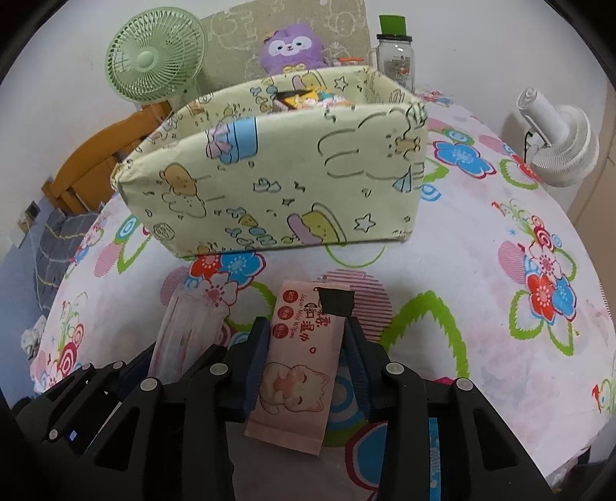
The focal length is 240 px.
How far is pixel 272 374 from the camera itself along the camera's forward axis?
0.111 metres

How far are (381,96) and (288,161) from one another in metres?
0.095

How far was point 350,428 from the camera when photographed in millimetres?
99

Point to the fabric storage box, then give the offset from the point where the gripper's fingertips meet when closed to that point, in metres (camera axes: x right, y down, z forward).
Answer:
(277, 181), offset (-0.016, -0.080, -0.011)

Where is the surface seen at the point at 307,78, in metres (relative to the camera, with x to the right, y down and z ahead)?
(0.001, -0.181, 0.179)

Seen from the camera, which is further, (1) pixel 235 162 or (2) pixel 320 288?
(2) pixel 320 288

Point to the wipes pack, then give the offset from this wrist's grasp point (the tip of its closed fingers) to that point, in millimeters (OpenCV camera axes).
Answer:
(300, 370), offset (-4, 16, -20)

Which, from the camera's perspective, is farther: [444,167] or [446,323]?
[444,167]

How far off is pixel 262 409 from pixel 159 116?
2.374 ft

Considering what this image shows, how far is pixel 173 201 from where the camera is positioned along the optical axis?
130 mm

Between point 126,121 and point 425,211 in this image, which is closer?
point 425,211

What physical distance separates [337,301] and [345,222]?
0.160 ft

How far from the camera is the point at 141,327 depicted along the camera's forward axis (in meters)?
0.156

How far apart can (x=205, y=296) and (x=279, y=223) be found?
77 mm

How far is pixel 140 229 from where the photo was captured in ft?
0.779

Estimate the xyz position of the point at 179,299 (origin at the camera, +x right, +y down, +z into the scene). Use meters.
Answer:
(-0.072, 0.020, 0.121)

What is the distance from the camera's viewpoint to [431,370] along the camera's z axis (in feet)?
0.353

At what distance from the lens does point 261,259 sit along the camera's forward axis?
0.173 meters

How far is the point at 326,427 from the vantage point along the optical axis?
102 millimetres
